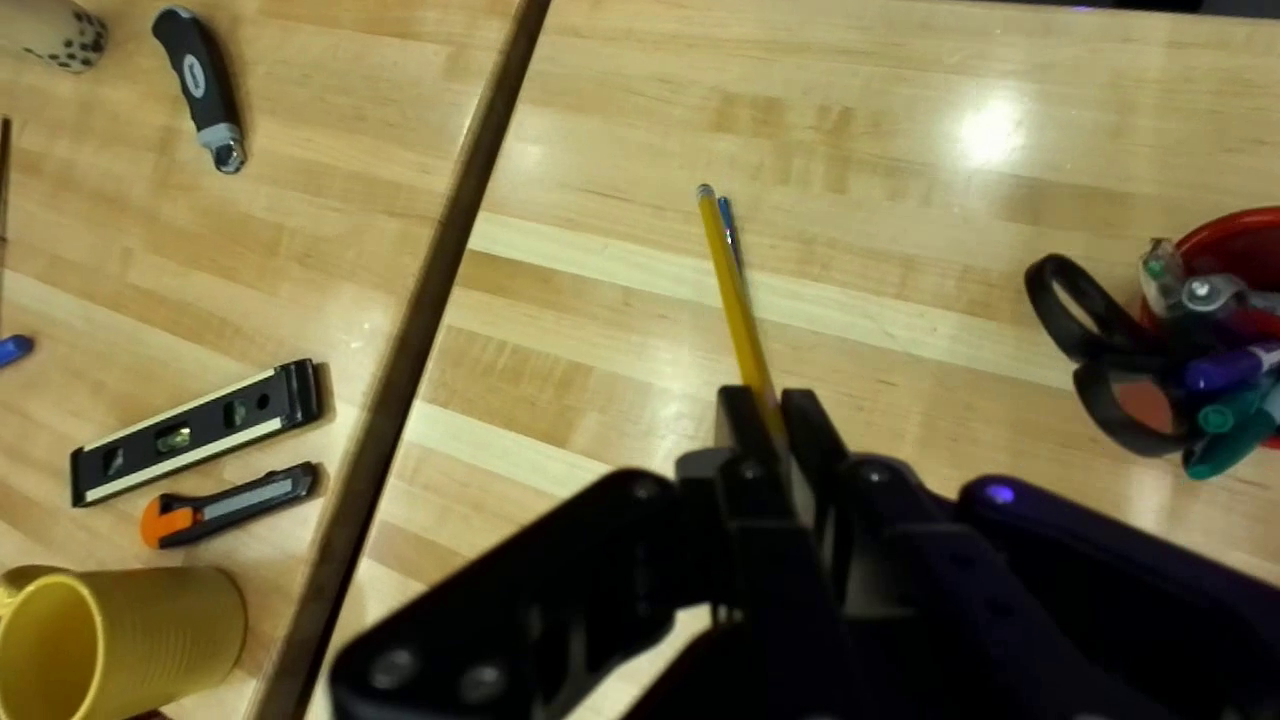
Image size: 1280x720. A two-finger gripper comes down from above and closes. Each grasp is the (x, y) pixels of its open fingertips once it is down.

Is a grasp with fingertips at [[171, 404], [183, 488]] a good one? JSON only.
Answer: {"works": true}

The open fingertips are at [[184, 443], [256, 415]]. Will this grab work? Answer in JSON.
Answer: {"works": false, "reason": "too_narrow"}

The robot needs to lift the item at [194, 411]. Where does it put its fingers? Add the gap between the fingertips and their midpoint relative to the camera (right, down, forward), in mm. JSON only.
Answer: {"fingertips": [[190, 396], [198, 483]], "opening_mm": 65, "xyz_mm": [-319, 57, 525]}

